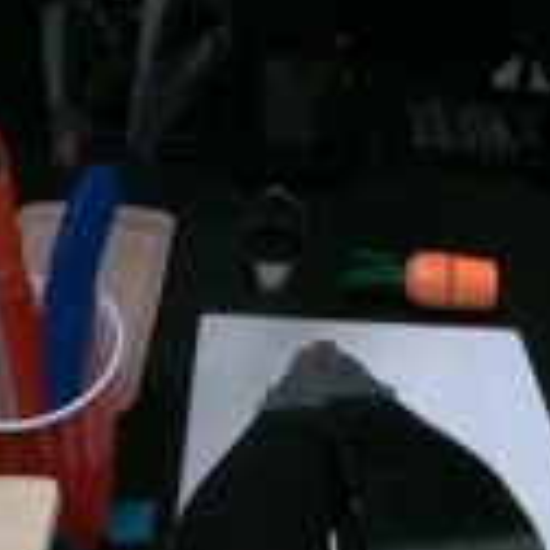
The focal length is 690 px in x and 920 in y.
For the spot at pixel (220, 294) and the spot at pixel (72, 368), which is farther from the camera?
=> That's the spot at pixel (220, 294).
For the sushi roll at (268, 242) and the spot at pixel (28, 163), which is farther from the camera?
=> That's the spot at pixel (28, 163).
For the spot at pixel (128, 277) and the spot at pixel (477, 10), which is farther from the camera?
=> That's the spot at pixel (477, 10).
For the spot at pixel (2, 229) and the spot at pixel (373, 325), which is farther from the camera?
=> That's the spot at pixel (373, 325).
